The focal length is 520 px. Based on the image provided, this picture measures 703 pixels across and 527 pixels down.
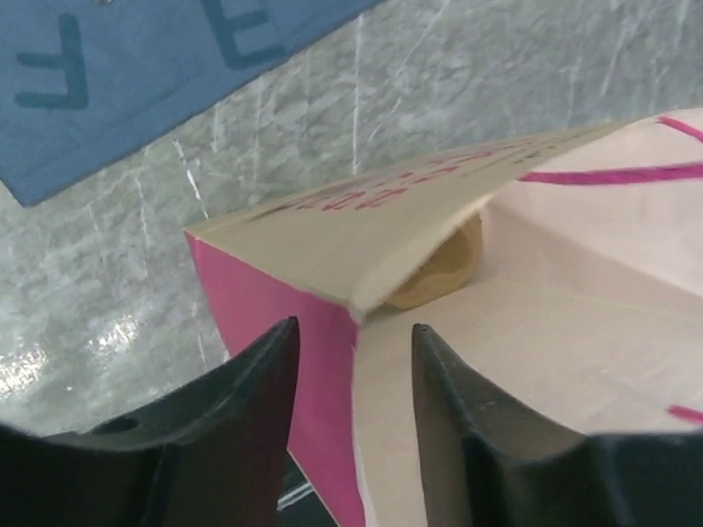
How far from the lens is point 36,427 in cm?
34.2

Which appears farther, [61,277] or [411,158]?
[411,158]

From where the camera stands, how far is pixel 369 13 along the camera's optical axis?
0.397 meters

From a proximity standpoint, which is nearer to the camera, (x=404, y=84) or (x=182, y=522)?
(x=182, y=522)

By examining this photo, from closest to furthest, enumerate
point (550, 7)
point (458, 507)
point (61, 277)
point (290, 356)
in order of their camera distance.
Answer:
point (458, 507) < point (290, 356) < point (61, 277) < point (550, 7)

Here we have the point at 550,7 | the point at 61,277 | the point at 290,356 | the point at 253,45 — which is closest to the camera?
the point at 290,356

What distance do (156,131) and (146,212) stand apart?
0.054 m

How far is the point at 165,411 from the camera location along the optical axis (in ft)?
0.272

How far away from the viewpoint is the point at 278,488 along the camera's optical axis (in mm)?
118

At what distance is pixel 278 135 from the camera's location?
0.381m

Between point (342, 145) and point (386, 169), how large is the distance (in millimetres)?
39

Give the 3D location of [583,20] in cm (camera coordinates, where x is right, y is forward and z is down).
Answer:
(22.5, 48.7, -23.5)

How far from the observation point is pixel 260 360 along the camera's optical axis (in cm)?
10.9

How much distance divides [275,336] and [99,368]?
276mm

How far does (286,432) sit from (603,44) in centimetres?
52.9

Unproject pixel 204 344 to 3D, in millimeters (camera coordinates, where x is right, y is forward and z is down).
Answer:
(-107, 380, 59)

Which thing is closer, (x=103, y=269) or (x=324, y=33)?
(x=103, y=269)

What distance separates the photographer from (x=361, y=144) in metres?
0.409

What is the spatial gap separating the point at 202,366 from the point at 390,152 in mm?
222

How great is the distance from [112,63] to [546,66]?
369 mm

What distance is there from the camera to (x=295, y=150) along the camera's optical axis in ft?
1.273

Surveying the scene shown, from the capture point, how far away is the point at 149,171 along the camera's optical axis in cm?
34.9

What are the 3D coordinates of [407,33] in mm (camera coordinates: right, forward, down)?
(45, 412, -184)
